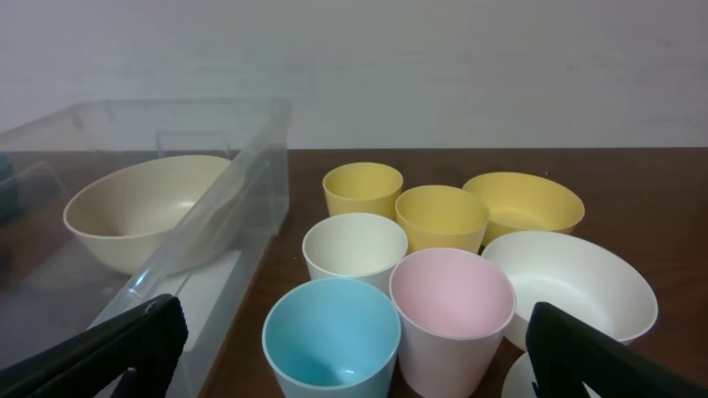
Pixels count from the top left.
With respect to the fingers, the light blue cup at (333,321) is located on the left.
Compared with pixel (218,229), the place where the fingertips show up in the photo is lower.
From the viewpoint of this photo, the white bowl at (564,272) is 32.2 cm away.
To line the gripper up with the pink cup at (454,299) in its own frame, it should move 7.4 cm to the right and 10.4 cm down.
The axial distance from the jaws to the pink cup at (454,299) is 13.5 cm.
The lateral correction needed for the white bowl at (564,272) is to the right.
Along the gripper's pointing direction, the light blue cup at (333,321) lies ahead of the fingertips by 11.5 cm.
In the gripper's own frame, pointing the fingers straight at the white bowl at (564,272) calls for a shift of 19.2 cm to the right and 12.5 cm down.
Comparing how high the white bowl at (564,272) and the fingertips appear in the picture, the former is higher.
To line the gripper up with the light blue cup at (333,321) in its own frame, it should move 1.2 cm to the left and 10.7 cm down.
